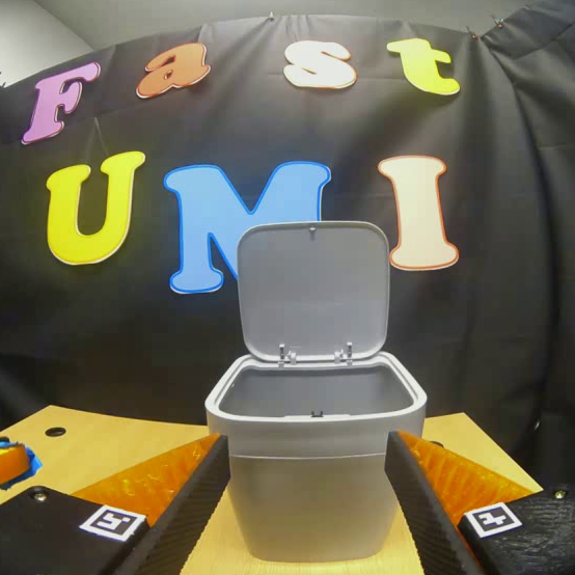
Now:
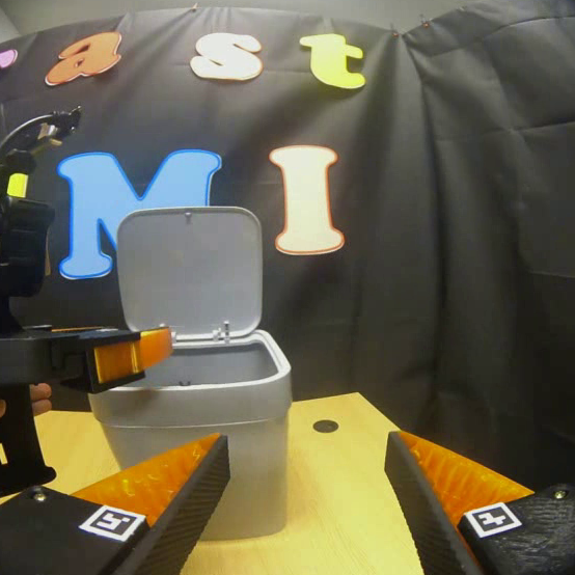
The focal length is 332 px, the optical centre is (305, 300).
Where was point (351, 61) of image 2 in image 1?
[441, 66]
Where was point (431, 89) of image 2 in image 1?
[524, 93]
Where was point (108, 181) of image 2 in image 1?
[217, 194]
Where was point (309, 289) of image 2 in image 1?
[421, 305]
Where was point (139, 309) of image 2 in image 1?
[258, 328]
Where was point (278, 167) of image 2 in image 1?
[388, 179]
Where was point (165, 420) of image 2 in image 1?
[293, 452]
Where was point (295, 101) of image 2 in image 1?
[395, 109]
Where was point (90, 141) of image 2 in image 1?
[194, 154]
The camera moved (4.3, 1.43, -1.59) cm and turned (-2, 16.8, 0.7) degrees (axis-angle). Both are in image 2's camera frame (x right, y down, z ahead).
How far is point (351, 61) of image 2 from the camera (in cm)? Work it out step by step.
In image 1: (441, 66)
Lens distortion: too large to triangulate
Depth ≈ 71.1 cm
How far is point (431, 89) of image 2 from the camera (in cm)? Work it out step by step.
In image 1: (524, 93)
Lens distortion: too large to triangulate
Depth ≈ 74.7 cm
